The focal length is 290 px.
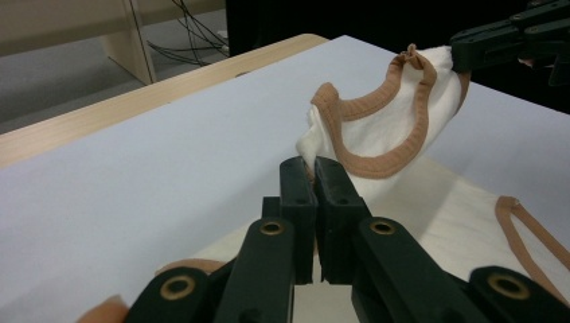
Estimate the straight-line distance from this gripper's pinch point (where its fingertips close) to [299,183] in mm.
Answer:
24

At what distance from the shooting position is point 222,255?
0.761 ft

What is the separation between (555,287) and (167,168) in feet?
1.151

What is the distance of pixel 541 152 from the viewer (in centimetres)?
35.3

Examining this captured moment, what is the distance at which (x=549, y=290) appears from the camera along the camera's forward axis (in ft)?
0.735

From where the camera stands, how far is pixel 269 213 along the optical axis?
88mm

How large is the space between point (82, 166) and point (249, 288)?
31.3cm

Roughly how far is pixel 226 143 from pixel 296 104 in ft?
0.401

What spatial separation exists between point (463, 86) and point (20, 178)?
1.324 ft

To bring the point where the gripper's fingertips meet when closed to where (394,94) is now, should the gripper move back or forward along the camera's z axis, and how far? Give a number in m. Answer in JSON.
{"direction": "forward", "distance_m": 0.074}

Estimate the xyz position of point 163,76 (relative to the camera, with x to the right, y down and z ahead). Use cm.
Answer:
(-73.4, -52.1, 175.9)

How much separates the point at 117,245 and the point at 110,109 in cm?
24.7

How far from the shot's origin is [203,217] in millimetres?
257

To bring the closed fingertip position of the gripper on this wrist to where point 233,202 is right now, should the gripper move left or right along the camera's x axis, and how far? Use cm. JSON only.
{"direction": "left", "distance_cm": 5.7}

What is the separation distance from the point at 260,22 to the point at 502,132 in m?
1.259

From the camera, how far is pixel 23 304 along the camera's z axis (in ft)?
0.645

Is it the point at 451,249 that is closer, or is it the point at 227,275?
the point at 227,275

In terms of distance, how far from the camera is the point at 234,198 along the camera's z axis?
27.5 cm

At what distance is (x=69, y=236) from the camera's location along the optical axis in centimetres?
23.5

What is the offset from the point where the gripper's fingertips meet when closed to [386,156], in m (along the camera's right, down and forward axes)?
(0.050, -0.011, 0.058)

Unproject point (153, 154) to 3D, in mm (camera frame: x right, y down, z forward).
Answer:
(-140, -9, 312)

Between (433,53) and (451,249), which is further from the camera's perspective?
(451,249)

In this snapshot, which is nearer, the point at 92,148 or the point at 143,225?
the point at 143,225

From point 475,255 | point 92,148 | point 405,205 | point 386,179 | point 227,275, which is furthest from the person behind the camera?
point 92,148

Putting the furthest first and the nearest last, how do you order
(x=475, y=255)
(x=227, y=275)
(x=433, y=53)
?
1. (x=475, y=255)
2. (x=433, y=53)
3. (x=227, y=275)

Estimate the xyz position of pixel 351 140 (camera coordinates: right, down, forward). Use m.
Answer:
(0.037, -0.012, 0.162)

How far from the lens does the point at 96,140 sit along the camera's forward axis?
32.4 centimetres
